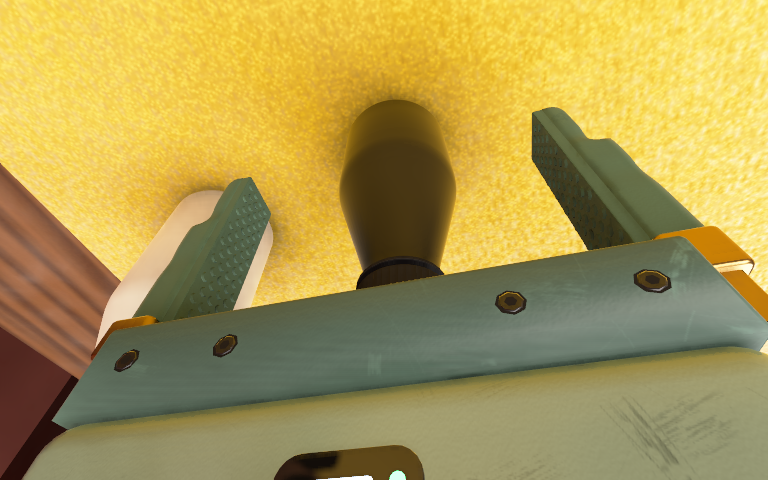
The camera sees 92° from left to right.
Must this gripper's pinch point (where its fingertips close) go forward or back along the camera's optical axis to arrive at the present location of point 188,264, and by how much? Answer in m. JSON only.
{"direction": "back", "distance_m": 0.037}

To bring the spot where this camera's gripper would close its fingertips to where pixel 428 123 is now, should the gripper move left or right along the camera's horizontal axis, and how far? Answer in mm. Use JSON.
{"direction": "right", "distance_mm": 19}

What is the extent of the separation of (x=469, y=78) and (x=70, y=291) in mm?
329

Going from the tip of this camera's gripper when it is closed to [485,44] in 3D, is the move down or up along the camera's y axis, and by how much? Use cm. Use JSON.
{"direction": "up", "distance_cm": 6.0}

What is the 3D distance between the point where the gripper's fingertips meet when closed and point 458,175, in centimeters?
7.6

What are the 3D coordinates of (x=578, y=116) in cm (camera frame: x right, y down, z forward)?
(10.0, -6.4, 19.1)

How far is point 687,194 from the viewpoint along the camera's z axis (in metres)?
0.221

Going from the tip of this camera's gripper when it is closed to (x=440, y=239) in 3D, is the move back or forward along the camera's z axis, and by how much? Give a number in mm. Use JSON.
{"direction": "back", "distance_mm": 20}

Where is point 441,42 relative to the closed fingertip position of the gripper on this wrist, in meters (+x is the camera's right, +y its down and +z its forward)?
(0.024, -0.061, 0.019)

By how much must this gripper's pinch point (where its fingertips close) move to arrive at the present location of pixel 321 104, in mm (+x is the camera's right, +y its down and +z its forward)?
(-33, -39, 37)

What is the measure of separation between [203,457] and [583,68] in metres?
0.205

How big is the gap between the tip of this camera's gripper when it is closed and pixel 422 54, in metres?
0.063

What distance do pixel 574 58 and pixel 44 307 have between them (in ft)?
1.352

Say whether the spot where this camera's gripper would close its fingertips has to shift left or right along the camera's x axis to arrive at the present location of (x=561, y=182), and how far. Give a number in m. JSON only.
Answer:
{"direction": "right", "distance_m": 0.054}

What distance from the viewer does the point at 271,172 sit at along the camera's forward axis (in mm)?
212

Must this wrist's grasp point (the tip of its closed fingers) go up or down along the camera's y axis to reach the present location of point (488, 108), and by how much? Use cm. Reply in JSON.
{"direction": "up", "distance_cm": 3.7}

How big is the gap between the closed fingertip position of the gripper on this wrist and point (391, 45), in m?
0.063

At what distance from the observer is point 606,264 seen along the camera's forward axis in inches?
2.37

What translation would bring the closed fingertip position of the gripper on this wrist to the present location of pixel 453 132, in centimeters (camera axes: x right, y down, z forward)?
(3.5, -2.8, 4.7)

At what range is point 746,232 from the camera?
0.788 ft
